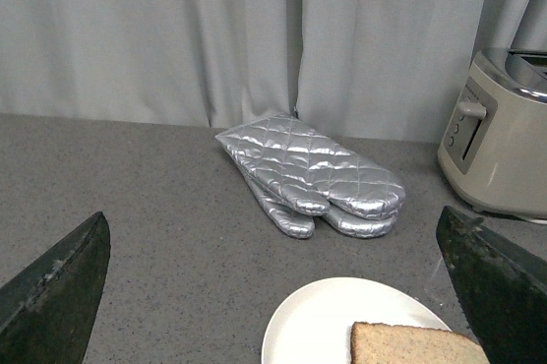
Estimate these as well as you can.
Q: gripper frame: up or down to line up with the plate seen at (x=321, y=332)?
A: Down.
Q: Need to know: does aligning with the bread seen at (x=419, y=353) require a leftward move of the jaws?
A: Nope.
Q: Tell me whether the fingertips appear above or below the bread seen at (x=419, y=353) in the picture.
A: Above.
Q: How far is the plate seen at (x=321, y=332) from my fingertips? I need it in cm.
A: 33.3 cm.
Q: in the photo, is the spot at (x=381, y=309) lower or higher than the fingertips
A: Lower.
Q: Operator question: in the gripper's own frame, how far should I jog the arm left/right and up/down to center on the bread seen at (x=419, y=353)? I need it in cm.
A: Right by 16.0 cm / down by 26.9 cm.
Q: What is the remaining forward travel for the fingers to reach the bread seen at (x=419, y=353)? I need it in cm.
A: 13.3 cm.
